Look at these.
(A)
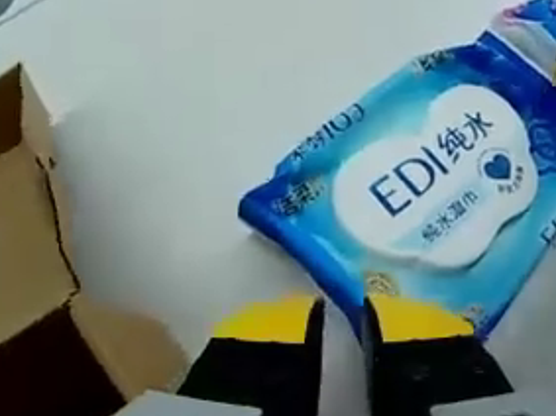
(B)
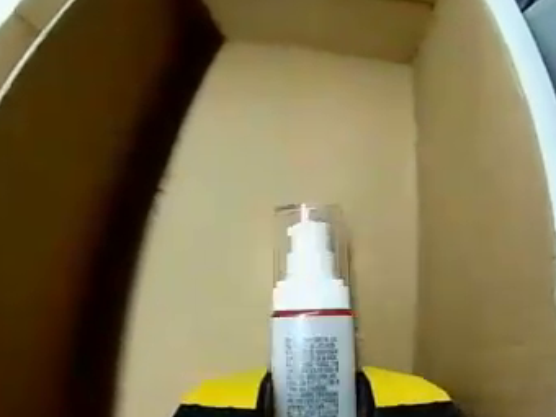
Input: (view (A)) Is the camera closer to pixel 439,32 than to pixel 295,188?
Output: No.
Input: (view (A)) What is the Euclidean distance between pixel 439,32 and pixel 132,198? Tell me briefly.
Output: Close to 22.8 cm.
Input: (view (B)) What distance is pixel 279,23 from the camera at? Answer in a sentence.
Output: I'd estimate 18.6 cm.
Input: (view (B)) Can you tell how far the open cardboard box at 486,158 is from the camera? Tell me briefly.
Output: Estimated at 9.5 cm.
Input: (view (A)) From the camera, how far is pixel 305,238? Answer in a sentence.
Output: Pixel 305,238 sits about 17.2 cm away.
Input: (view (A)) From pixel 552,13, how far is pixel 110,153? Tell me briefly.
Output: Approximately 27.9 cm.
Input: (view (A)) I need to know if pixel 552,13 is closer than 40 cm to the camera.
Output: Yes.
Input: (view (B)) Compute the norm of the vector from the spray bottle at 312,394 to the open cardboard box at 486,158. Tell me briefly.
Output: approx 9.4 cm
